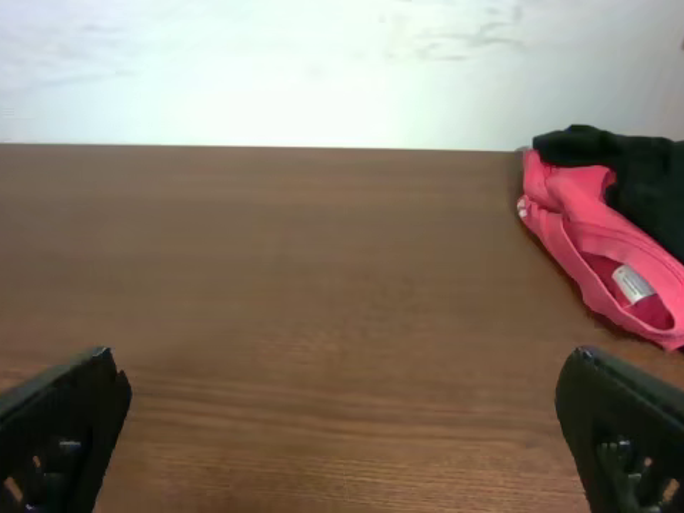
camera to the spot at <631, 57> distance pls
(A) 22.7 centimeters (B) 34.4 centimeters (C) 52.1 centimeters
(C)
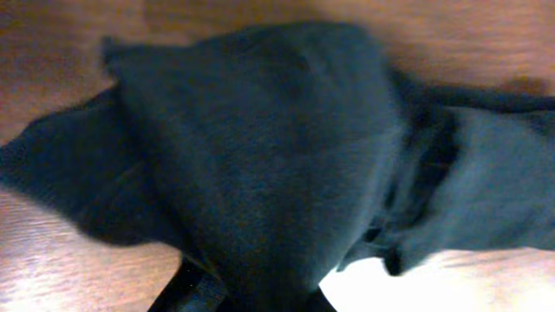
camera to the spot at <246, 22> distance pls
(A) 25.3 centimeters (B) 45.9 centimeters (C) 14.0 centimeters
(C)
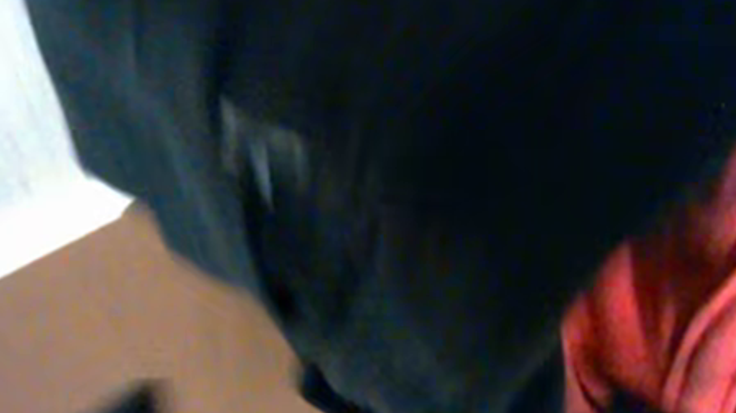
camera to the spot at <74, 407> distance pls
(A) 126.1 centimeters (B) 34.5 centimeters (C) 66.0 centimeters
(B)
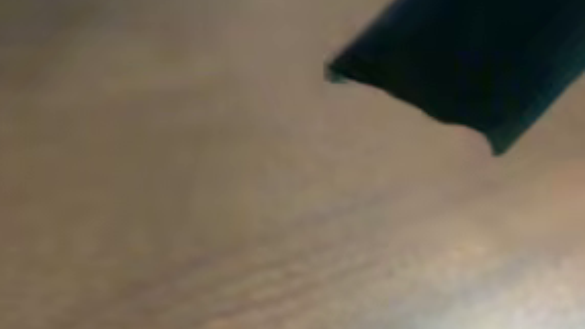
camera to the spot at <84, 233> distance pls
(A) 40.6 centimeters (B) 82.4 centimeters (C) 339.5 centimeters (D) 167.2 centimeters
(A)
